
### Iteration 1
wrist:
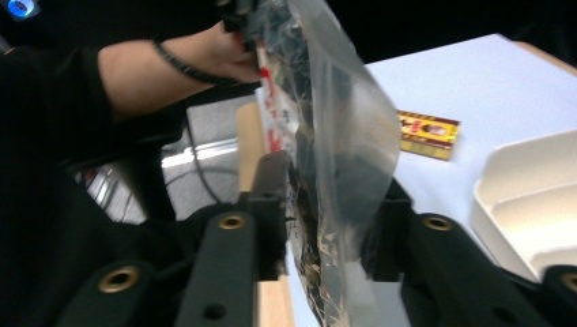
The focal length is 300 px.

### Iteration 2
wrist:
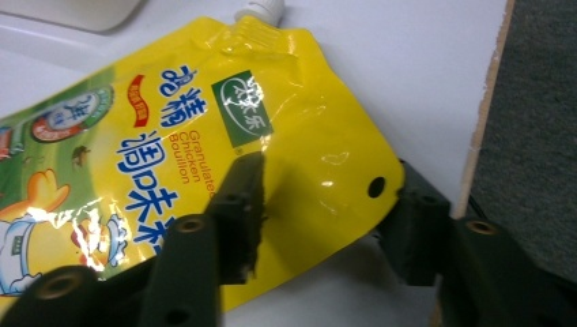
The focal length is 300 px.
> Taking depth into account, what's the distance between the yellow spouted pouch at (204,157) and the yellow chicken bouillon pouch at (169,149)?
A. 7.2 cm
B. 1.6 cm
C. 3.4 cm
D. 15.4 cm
B
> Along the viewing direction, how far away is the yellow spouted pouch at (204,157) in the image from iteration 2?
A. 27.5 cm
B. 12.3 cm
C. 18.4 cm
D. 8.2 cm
B
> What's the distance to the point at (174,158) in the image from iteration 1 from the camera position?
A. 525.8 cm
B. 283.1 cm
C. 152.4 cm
C
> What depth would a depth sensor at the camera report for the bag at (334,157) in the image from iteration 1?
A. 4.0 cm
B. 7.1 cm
B
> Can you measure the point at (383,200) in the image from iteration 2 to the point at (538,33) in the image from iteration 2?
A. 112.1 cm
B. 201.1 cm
A
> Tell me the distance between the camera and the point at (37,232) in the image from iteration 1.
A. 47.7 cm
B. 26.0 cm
B
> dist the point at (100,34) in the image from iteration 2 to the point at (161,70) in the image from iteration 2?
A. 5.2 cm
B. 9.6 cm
B
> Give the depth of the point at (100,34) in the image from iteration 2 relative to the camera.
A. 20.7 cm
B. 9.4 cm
A
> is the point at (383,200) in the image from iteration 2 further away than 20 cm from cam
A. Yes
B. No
B
